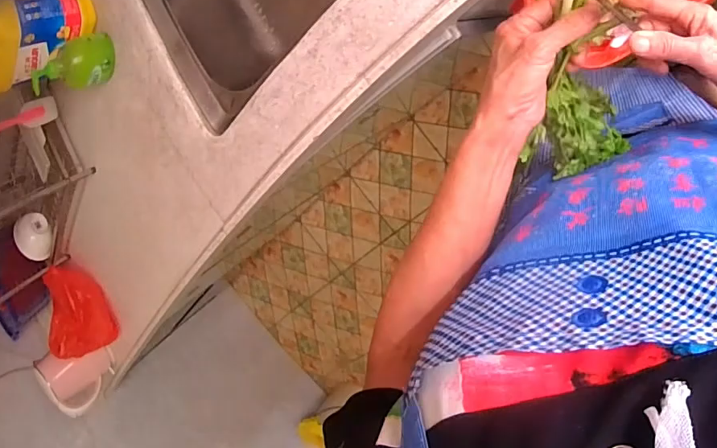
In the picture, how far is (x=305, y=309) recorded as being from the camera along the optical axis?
1.98 metres

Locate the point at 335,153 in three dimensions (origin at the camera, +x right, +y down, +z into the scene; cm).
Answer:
(-7.2, -21.1, 152.4)

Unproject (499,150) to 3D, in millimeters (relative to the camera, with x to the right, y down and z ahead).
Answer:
(102, -54, 347)

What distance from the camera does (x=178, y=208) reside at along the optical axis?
80.0cm

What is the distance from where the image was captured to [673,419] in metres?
0.15

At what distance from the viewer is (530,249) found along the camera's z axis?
29.6cm

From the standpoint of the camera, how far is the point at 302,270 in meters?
1.88

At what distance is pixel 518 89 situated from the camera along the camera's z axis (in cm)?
32.7

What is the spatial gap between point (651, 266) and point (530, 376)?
0.287 feet

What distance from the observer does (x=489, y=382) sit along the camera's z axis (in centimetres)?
22.5

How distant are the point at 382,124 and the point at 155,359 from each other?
4.667 ft

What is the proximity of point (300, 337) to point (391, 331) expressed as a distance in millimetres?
1773

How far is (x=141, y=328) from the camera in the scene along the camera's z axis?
1.07 metres

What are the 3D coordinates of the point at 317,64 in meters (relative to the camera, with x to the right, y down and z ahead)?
(-0.054, -0.177, 0.551)

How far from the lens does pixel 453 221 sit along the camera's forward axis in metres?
0.36
